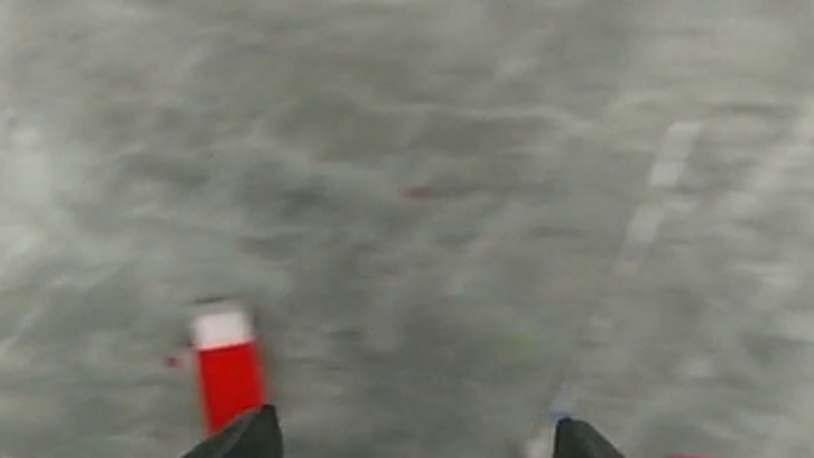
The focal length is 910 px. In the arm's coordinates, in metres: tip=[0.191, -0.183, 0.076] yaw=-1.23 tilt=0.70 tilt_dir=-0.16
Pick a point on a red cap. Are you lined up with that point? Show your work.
Red cap: pixel (229, 375)
Where the gripper would land if it went straight down: (316, 322)
Offset right in the image ≈ -0.022 m
Offset up in the image ≈ -0.007 m
Image right, in the arm's axes = (cos(yaw), sin(yaw)) = (cos(-1.23), sin(-1.23)) = (0.334, -0.942)
Image up, in the arm's axes = (-sin(yaw), cos(yaw)) = (0.942, 0.334)
Move = offset right * image right + offset up * image up = -0.022 * (0.334, -0.942) + (-0.007) * (0.942, 0.334) = (-0.014, 0.018) m
Target = tip + move = (0.191, -0.183) + (-0.014, 0.018) = (0.177, -0.165) m
Distance to move = sqrt((-0.014)^2 + 0.018^2) = 0.023 m
Lined up (within 0.02 m)? 0.023 >= 0.02, so no
